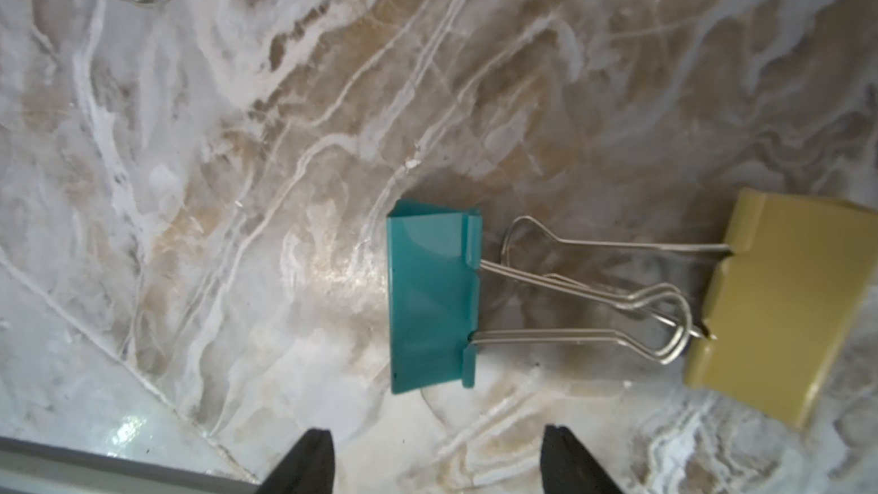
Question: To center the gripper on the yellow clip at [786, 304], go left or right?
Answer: right

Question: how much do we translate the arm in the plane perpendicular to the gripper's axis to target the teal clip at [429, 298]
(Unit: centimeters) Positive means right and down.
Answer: (-0.3, -2.5)

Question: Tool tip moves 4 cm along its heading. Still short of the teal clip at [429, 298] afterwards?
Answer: nope

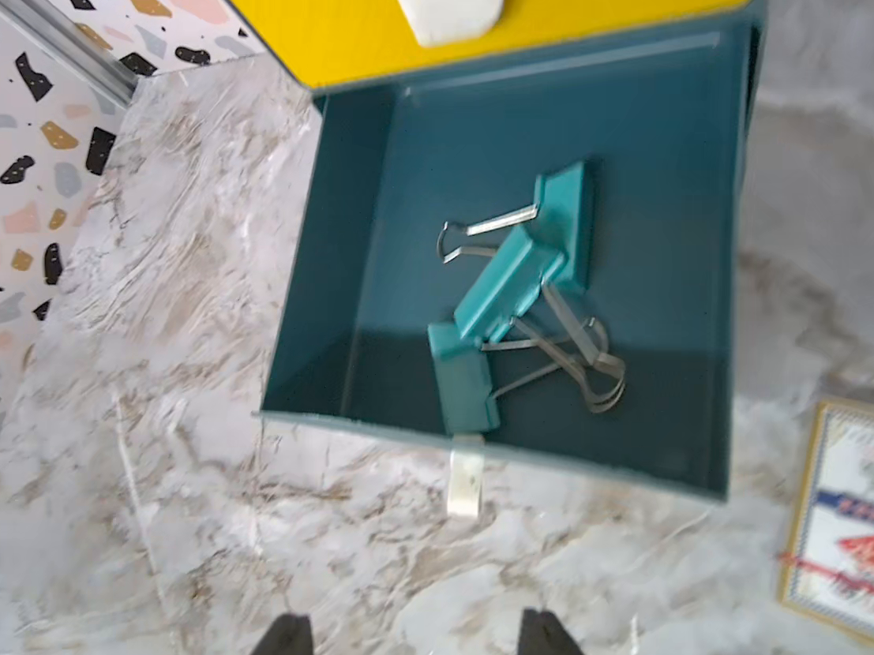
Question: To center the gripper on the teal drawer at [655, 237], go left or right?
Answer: right

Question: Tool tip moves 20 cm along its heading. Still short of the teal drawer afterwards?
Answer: nope

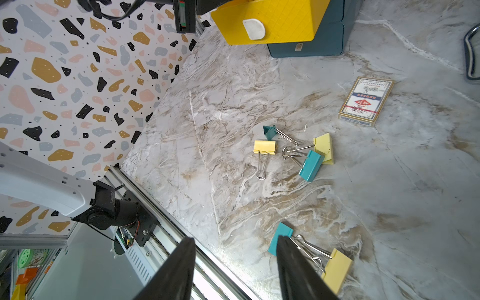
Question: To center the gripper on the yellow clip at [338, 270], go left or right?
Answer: right

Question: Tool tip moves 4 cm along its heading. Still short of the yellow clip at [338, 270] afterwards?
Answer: yep

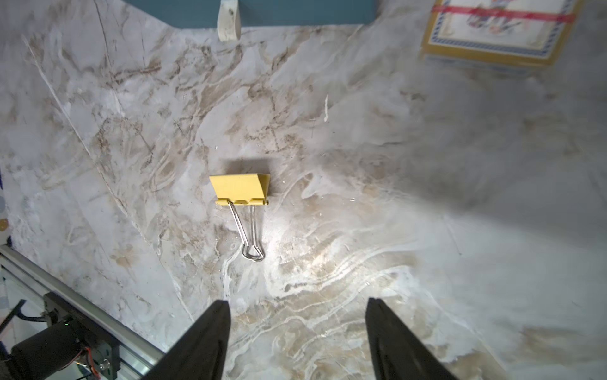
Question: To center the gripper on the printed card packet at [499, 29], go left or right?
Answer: right

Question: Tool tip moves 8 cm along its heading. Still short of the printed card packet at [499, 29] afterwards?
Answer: nope

